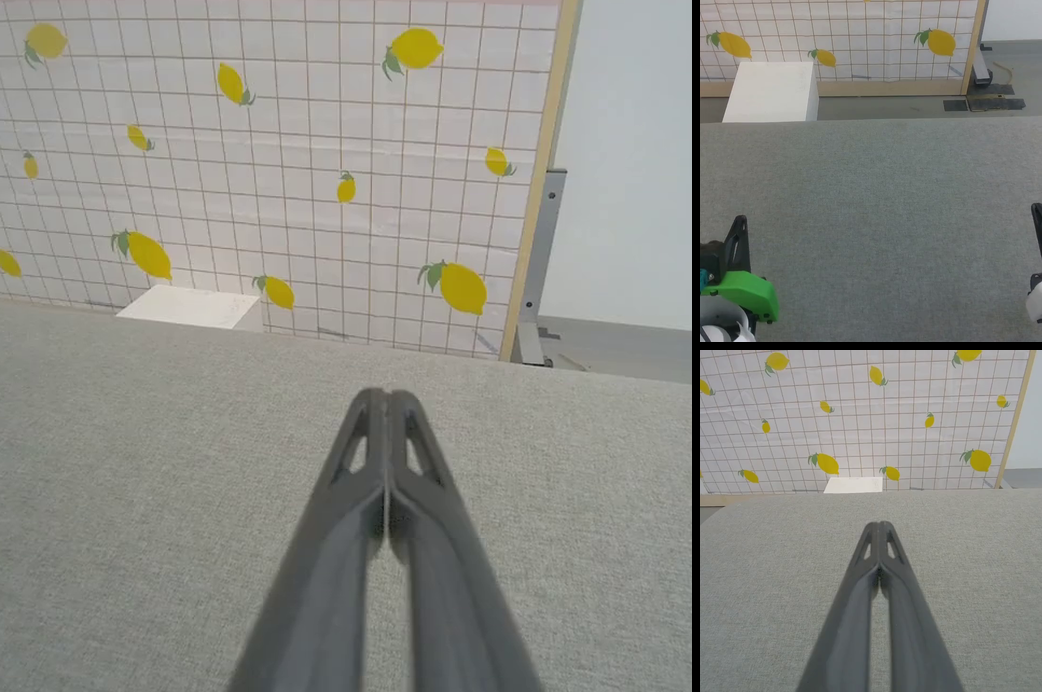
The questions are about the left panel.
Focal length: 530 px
Query: Could you tell me how far apart the spot at pixel (x=604, y=176) and the spot at pixel (x=129, y=611) really are (millimetres)? A rough figure will do. Leave out the unit.
Result: 975
Query: I need the actual distance from the spot at pixel (x=615, y=490) to the spot at pixel (x=585, y=306), not the on-screen one. In millimetres, please. A rough figure will do. Leave out the unit.
Result: 844
Query: Estimate depth: the spot at pixel (x=366, y=6). In millimetres, please. A rough figure will do. Leave out the unit.
Result: 735
Query: Depth to the spot at pixel (x=215, y=0), please. In millimetres, please. A rough figure will do. Leave out the unit.
Result: 778
Query: the spot at pixel (x=532, y=297) further than 2000 mm from cam
Answer yes or no.
Result: No.
Query: farther from camera: the spot at pixel (x=585, y=306) or the spot at pixel (x=129, y=611)?
Result: spot at pixel (x=585, y=306)
